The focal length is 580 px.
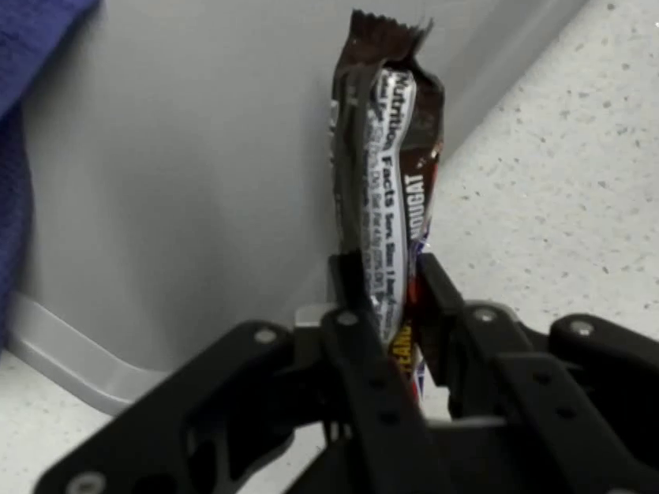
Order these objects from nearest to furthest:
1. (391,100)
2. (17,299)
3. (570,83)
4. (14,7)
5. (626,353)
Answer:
1. (626,353)
2. (391,100)
3. (14,7)
4. (570,83)
5. (17,299)

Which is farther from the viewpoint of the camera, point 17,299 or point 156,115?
point 17,299

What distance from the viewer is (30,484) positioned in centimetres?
31.5

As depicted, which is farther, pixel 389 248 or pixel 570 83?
pixel 570 83

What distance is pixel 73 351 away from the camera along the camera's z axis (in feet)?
0.892

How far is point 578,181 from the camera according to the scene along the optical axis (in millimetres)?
237

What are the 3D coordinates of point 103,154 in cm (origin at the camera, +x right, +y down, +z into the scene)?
(-9.7, -4.0, 23.9)

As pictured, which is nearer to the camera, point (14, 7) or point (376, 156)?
point (376, 156)

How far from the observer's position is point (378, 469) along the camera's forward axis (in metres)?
0.077

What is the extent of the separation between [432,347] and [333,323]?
0.036 metres

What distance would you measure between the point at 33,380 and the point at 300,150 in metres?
0.187

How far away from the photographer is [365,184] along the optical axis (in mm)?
145

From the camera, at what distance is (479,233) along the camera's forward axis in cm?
24.8

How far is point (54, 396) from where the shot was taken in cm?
29.1

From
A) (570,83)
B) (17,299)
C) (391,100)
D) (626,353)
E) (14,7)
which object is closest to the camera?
(626,353)

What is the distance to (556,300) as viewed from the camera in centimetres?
25.7

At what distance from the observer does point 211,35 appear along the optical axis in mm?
220

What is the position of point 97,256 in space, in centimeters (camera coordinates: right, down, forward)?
(-10.7, 0.5, 25.8)

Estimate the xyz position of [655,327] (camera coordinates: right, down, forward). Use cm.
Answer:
(13.7, 3.4, 25.9)

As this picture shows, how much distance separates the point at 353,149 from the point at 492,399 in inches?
2.78

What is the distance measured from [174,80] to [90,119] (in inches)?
1.62

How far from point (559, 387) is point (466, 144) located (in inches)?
6.00

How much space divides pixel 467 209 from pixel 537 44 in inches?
2.72
